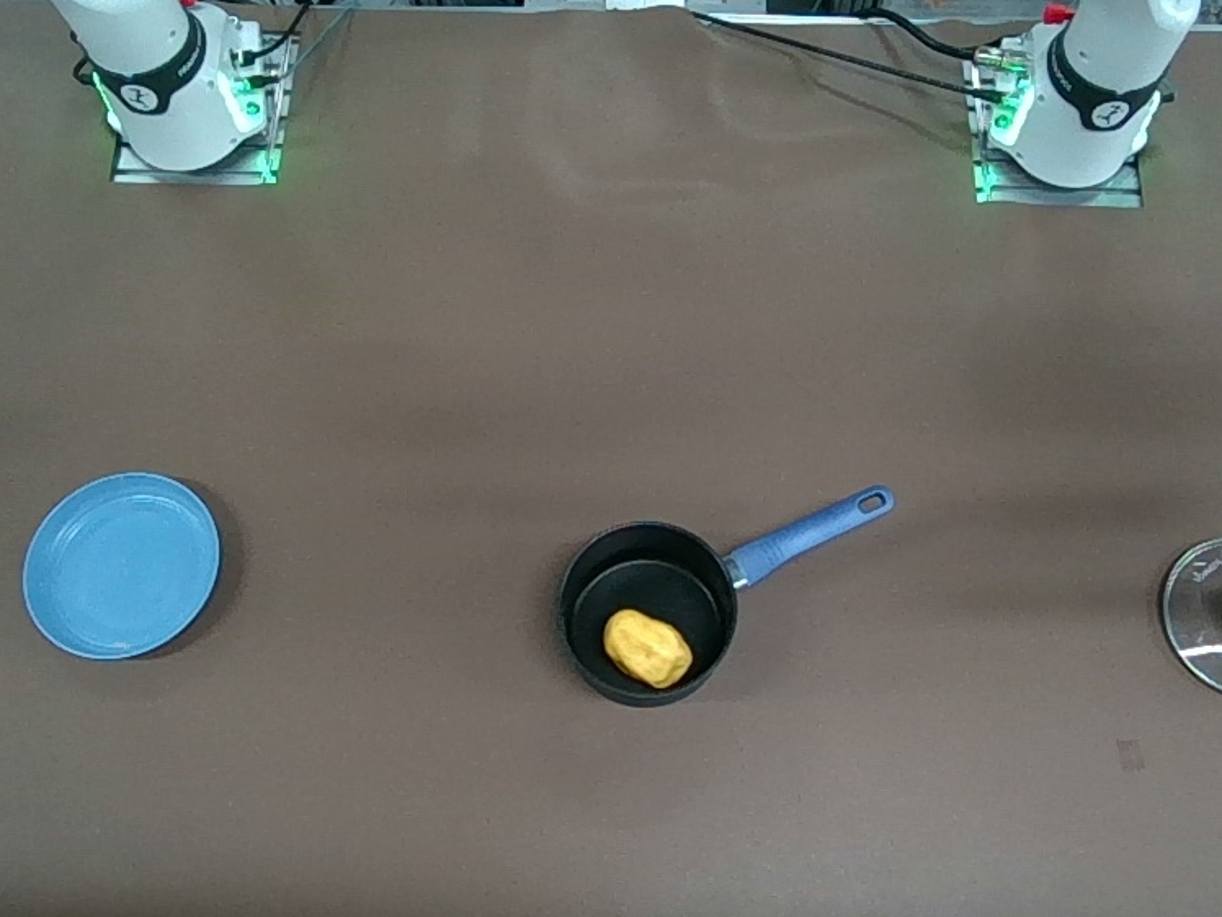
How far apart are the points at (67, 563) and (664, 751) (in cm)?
64.2
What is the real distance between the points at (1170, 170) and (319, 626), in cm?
110.2
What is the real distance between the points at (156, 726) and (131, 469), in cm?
27.9
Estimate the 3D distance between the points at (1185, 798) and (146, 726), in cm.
101.5
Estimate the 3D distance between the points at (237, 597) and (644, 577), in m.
0.418
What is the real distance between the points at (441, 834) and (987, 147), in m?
0.999
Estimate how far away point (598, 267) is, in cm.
121.2
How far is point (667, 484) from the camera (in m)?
1.134
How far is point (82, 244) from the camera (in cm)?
123.0
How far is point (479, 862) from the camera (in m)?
1.010
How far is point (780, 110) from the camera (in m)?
1.276
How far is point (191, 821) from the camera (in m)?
1.018
